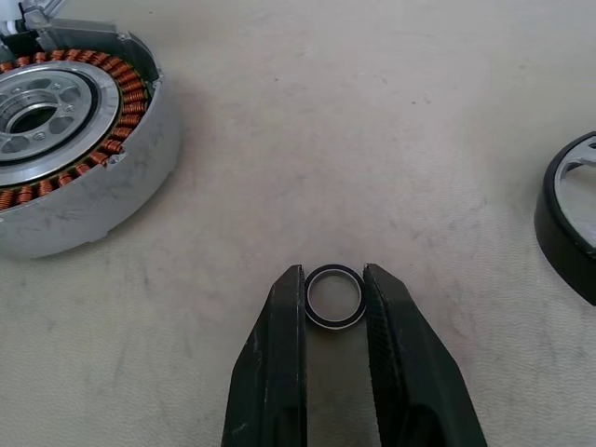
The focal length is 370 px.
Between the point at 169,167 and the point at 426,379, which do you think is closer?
the point at 426,379

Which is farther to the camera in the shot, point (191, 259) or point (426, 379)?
point (191, 259)

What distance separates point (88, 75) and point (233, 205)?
0.246 feet

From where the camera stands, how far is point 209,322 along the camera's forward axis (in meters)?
0.10

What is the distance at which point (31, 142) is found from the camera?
116 millimetres

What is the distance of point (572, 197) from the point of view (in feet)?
0.38

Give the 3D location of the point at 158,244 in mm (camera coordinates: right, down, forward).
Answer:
(-43, 7, 119)

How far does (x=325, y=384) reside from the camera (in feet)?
0.30

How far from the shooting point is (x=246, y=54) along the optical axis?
169 millimetres

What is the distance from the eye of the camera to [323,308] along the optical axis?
0.10 metres

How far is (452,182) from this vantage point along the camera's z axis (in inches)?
4.91

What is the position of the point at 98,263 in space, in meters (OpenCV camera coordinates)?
(-0.062, 0.013, 0.116)

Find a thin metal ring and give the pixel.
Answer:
(335,296)

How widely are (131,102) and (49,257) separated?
59 millimetres

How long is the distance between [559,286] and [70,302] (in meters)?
0.14

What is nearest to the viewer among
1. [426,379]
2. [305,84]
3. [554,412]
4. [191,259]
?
[426,379]

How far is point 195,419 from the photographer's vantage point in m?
0.09

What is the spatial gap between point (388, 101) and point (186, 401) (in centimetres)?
12.9
